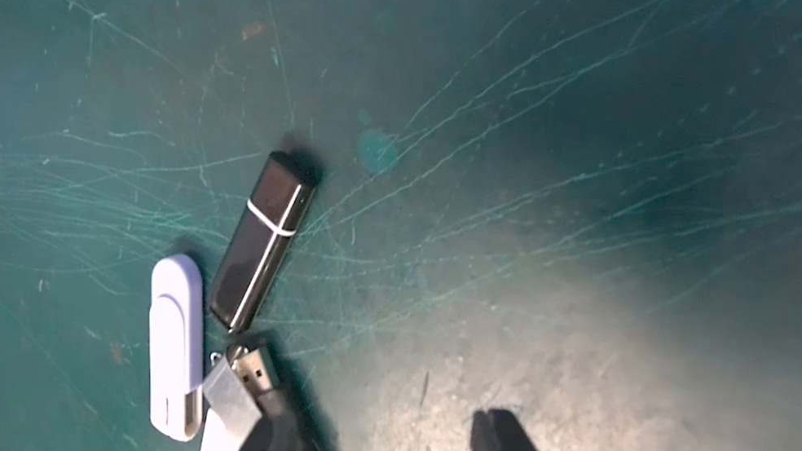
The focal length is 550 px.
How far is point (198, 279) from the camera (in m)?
0.192
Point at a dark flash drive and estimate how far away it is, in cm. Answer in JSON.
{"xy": [275, 209], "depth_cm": 16.6}
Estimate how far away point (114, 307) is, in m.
0.218
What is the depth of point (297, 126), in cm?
17.0
